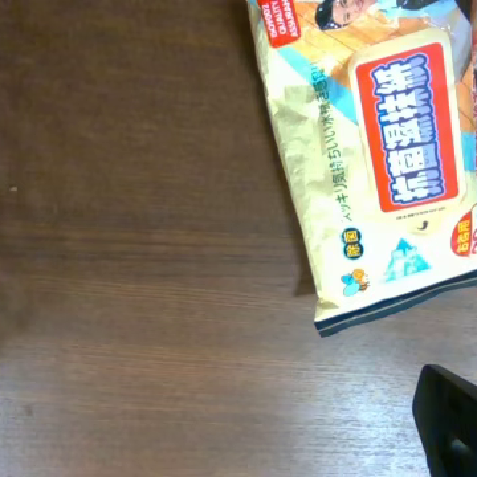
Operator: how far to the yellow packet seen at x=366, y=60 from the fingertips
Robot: The fingertips are 0.209 metres from the yellow packet seen at x=366, y=60.
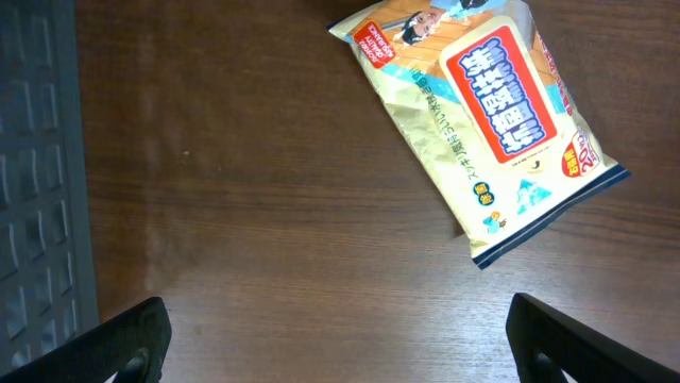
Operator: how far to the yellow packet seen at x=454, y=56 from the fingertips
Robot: The fingertips are 0.201 metres from the yellow packet seen at x=454, y=56.
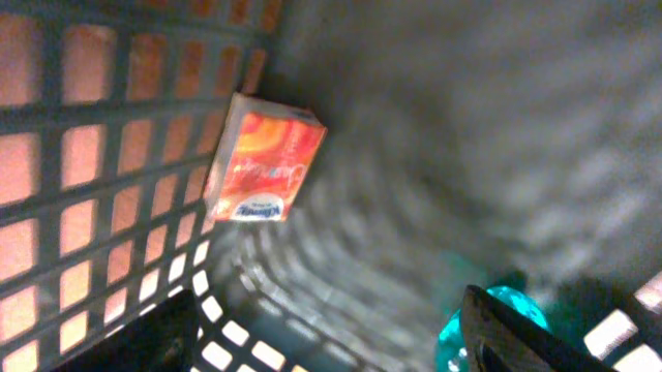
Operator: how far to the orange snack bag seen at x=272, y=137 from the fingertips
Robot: The fingertips are 0.112 metres from the orange snack bag seen at x=272, y=137.
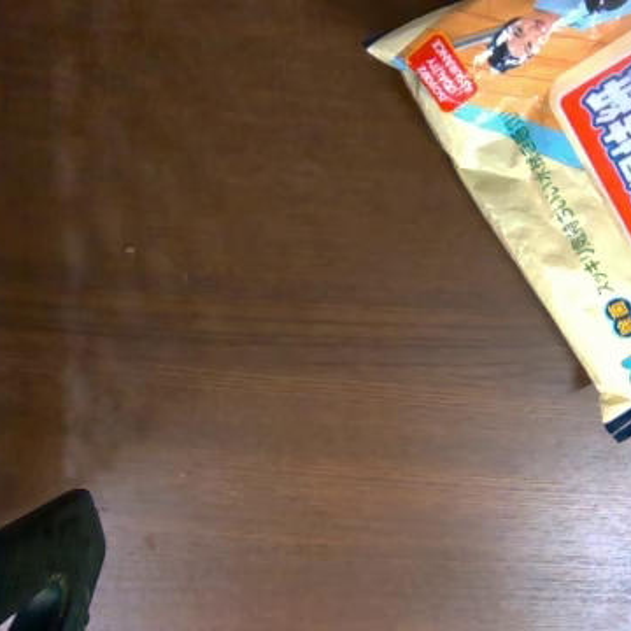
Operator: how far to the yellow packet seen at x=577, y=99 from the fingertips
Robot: The fingertips are 0.202 metres from the yellow packet seen at x=577, y=99.
